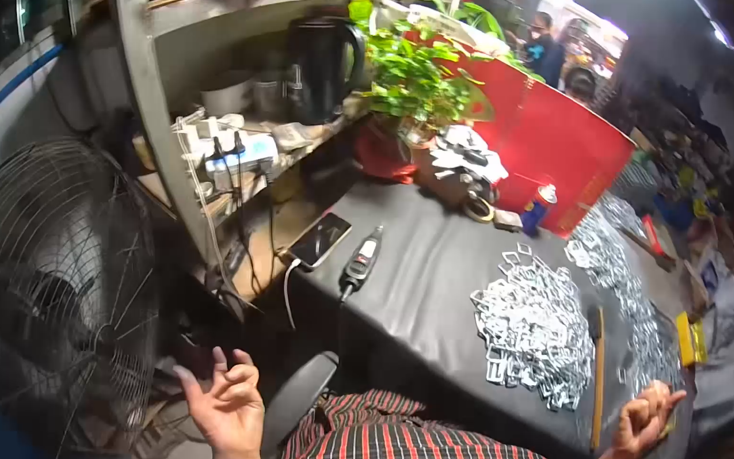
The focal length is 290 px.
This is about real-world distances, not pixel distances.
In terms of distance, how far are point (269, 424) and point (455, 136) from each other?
2.704 ft

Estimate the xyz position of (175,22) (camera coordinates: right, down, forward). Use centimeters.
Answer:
(-24.0, -26.7, 24.2)

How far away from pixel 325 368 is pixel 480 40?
33.36 inches

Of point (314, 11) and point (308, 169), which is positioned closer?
point (314, 11)

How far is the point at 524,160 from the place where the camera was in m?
0.70

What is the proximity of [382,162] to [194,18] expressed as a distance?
648 millimetres

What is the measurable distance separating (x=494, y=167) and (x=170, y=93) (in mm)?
922

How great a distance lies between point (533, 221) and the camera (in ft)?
2.63

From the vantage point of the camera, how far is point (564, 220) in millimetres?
784

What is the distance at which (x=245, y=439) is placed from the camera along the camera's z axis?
237mm

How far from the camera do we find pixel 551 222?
2.640ft

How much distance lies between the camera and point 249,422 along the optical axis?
253mm

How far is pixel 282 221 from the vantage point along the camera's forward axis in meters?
0.91

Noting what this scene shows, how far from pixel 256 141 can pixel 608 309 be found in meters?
1.07

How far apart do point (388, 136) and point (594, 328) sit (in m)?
0.80

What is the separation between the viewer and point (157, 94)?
26.0 centimetres

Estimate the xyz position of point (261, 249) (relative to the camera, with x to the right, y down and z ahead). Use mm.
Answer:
(-307, 55, 817)

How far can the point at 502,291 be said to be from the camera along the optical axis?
0.64 m

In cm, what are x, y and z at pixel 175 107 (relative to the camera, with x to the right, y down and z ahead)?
(-52.0, -34.1, 62.9)
